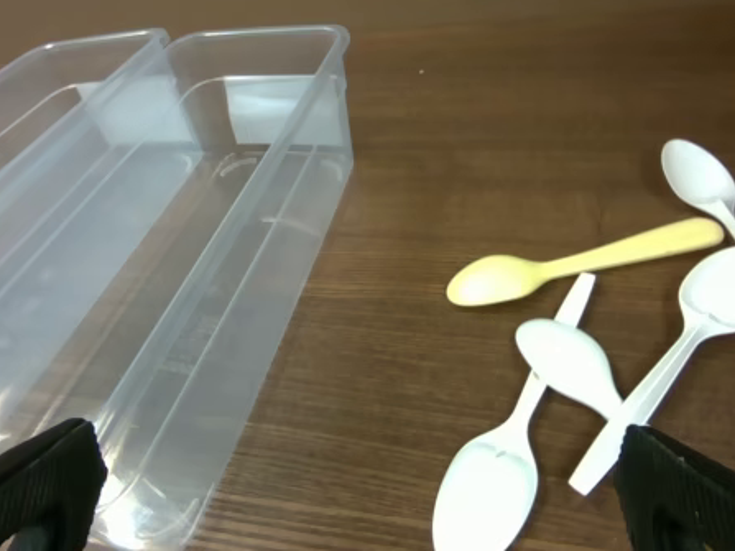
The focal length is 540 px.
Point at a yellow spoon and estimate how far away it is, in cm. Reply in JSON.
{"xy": [500, 278], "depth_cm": 28.8}
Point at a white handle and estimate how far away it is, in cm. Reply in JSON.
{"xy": [643, 402], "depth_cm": 23.2}
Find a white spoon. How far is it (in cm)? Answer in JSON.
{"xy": [698, 175], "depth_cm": 32.5}
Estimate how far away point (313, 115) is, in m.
0.30
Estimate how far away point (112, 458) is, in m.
0.18
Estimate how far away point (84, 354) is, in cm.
30.6
